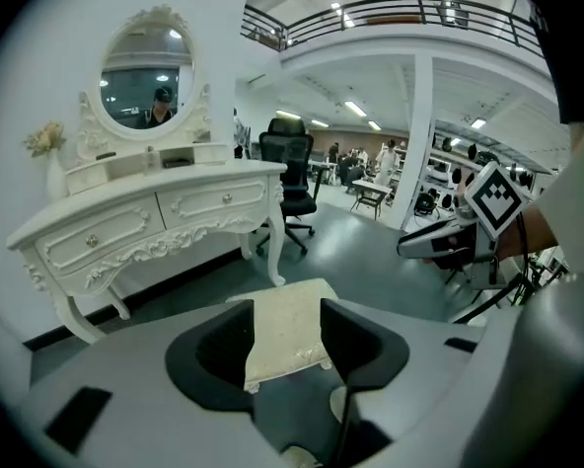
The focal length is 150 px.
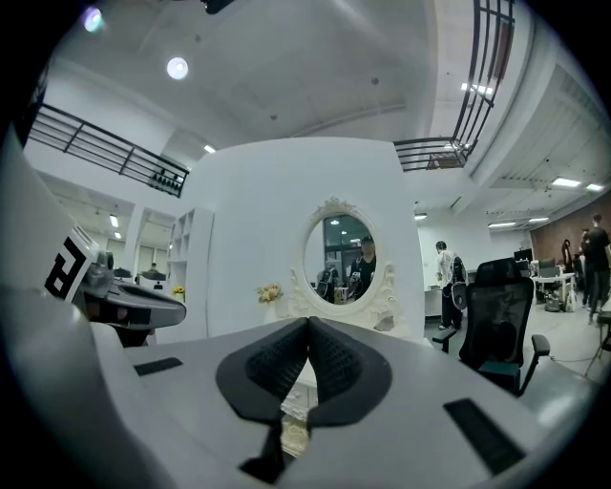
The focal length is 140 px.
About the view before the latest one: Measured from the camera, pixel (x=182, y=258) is 84.1 centimeters away.
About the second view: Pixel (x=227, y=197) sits 151.8 centimeters from the camera.
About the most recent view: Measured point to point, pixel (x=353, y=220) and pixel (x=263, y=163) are 113.9 centimeters apart.
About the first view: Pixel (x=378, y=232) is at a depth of 182.4 centimeters.
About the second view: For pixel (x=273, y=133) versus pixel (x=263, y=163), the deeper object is pixel (x=273, y=133).
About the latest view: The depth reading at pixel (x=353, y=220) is 87.5 centimeters.
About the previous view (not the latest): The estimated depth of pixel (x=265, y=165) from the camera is 55.0 centimeters.
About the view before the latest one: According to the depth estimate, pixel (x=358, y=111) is 346.3 centimeters from the camera.
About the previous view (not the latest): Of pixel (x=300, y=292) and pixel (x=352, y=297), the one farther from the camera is pixel (x=352, y=297).
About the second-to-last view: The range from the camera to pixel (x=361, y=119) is 444.5 centimeters.
